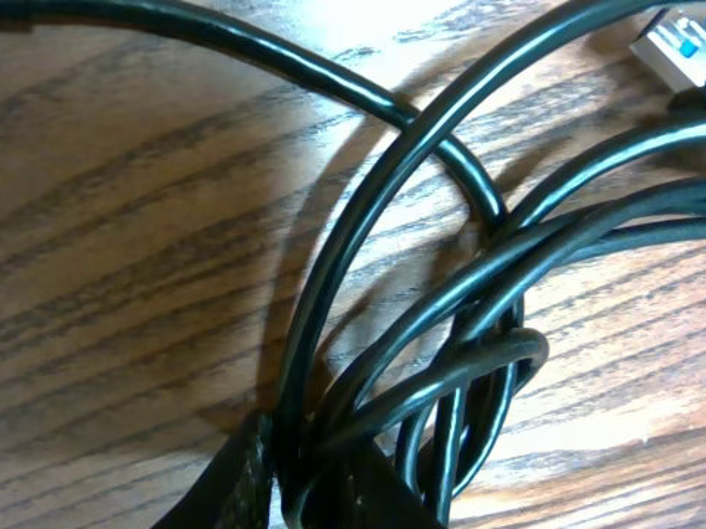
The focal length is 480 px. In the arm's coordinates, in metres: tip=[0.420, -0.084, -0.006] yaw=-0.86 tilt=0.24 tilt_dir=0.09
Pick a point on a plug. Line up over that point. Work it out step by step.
Plug: pixel (700, 44)
Going straight down, the gripper lands at: (299, 434)
Gap right in the image ≈ 0.074 m
Gap up in the image ≈ 0.075 m
Image right, in the arm's axes = (cos(yaw), sin(yaw)) = (cos(-0.86), sin(-0.86)) = (0.652, -0.758)
Image up, in the arm's axes = (-sin(yaw), cos(yaw)) = (0.758, 0.652)
Move = gap right · image right + gap up · image up = 0.074 · (0.652, -0.758) + 0.075 · (0.758, 0.652) = (0.105, -0.007) m
Goal = tip + move = (0.420, -0.084) + (0.105, -0.007) = (0.525, -0.091) m
Length of the move = √(0.105² + (-0.007)²) = 0.105 m
Lined up to begin with (within 0.02 m)? 0.105 ≥ 0.02, so no
